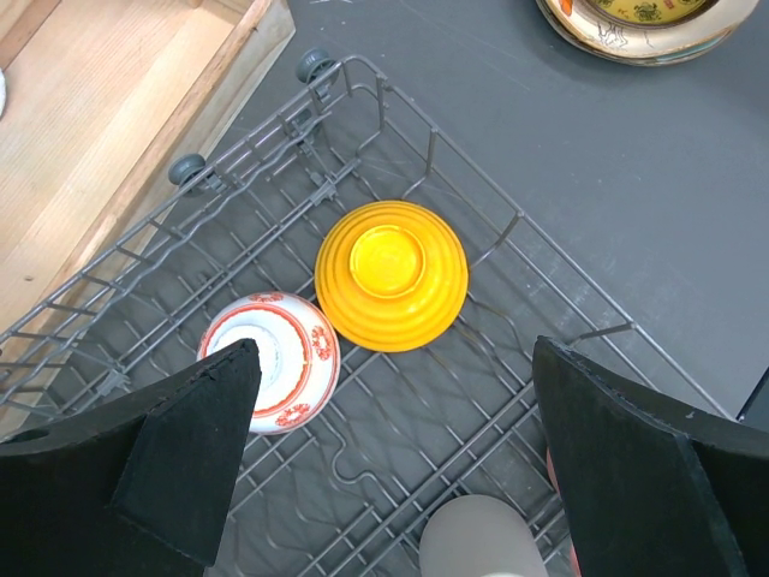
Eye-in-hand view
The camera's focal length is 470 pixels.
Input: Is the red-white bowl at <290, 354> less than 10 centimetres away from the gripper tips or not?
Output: no
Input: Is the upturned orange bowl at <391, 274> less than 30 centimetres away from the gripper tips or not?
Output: yes
